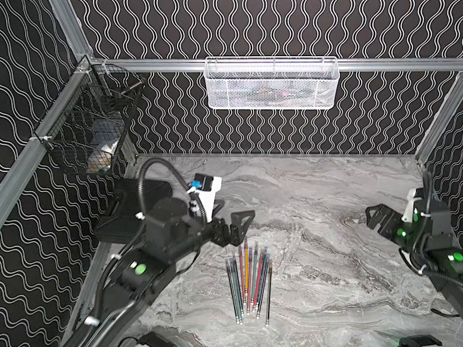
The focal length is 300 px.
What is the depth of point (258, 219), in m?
1.052
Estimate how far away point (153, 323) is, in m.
0.830
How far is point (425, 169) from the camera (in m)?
1.252
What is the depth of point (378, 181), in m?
1.174
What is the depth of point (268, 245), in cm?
97.9
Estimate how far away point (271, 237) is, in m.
0.999
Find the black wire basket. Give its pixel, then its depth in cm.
(87, 133), 95.4 cm
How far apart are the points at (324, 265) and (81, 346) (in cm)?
68.3
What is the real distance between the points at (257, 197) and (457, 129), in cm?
73.8
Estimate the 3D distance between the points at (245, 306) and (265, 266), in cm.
13.1
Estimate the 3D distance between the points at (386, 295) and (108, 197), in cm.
97.5
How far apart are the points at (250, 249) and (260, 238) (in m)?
0.052
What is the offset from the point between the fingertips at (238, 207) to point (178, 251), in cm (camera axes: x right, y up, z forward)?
-9.9, -7.1, -14.3
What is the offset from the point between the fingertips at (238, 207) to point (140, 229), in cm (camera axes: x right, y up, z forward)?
-15.4, -2.7, -17.7
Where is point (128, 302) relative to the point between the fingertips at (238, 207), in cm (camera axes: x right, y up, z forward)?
-15.1, -12.9, -23.2
